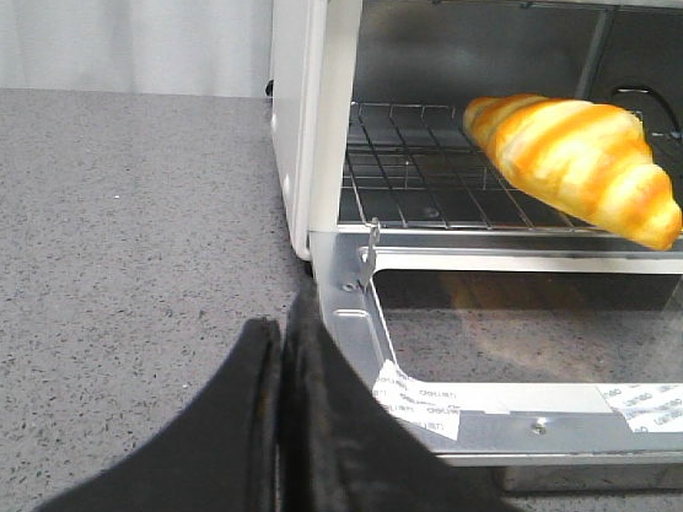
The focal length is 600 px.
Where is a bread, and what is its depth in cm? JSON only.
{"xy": [575, 154], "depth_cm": 32.5}
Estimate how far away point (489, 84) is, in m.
0.556
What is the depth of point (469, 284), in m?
0.405
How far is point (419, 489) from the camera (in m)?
0.064
